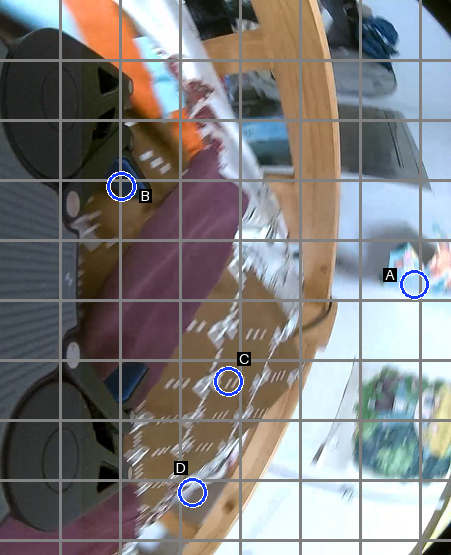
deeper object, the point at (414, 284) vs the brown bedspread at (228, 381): point at (414, 284)
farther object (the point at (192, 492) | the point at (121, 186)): point at (192, 492)
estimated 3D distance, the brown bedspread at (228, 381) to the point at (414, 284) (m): 0.56
